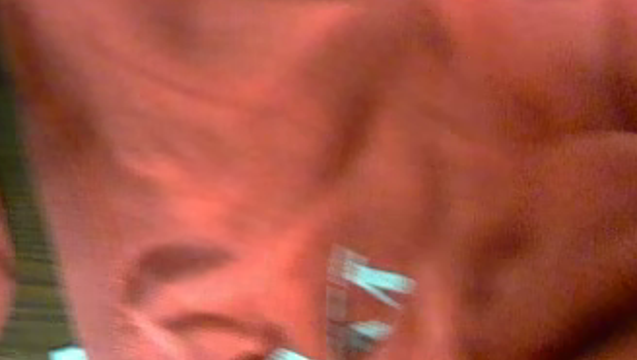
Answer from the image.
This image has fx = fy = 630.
how far apart the surface at (364, 143) and the surface at (24, 71)
Use inches. Answer: 4.2
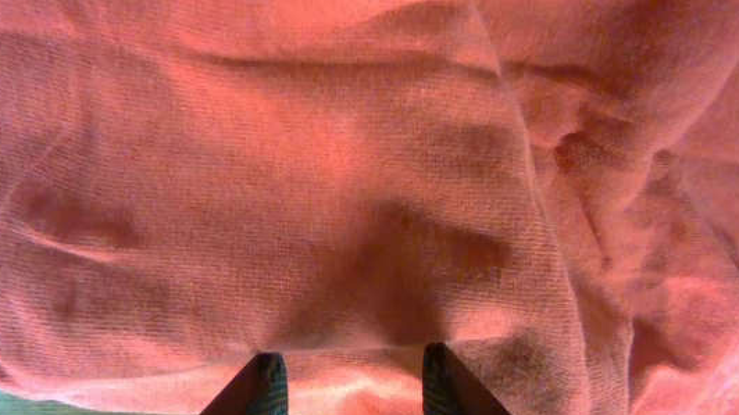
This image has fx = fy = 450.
how far apart the surface at (259, 264) and the surface at (727, 145)
Use inches. Answer: 4.8
